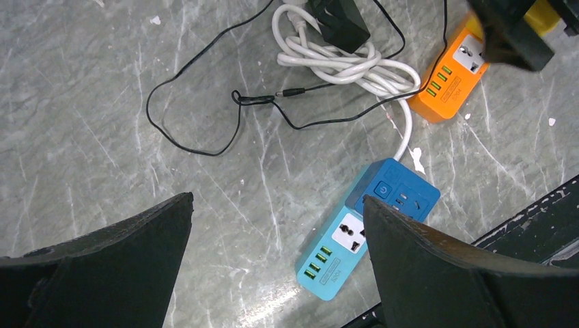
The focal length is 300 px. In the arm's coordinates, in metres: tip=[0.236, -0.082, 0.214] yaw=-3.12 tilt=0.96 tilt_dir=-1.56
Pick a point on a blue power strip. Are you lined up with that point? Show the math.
Blue power strip: at (386, 181)
Where the gripper would land if lowered vertically: (279, 193)
Offset right in the picture ≈ 0.097 m
Offset up in the picture ≈ 0.013 m
Picture right, in the arm's axes = (cos(yaw), sin(yaw)) = (cos(-3.12), sin(-3.12)) = (-1.000, -0.022)
Picture up, in the arm's axes = (-sin(yaw), cos(yaw)) = (0.022, -1.000)
Move = offset right * picture right + offset up * picture up = 0.097 * (-1.000, -0.022) + 0.013 * (0.022, -1.000) = (-0.097, -0.015) m
Goal = tip + move = (0.236, -0.082) + (-0.097, -0.015) = (0.139, -0.097) m
Length of the move = sqrt((-0.097)^2 + (-0.015)^2) = 0.098 m
Lined up (within 0.02 m)? 0.098 >= 0.02, so no
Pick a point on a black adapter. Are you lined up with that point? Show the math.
Black adapter: at (336, 13)
Where the gripper would land if lowered vertically: (279, 193)
Offset right in the picture ≈ 0.056 m
Offset up in the picture ≈ 0.183 m
Picture right, in the arm's axes = (cos(yaw), sin(yaw)) = (cos(-3.12), sin(-3.12)) = (-1.000, -0.022)
Picture up, in the arm's axes = (-sin(yaw), cos(yaw)) = (0.022, -1.000)
Move = offset right * picture right + offset up * picture up = 0.056 * (-1.000, -0.022) + 0.183 * (0.022, -1.000) = (-0.052, -0.184) m
Goal = tip + move = (0.236, -0.082) + (-0.052, -0.184) = (0.184, -0.266) m
Length of the move = sqrt((-0.052)^2 + (-0.184)^2) = 0.191 m
Lined up (within 0.02 m)? 0.191 >= 0.02, so no
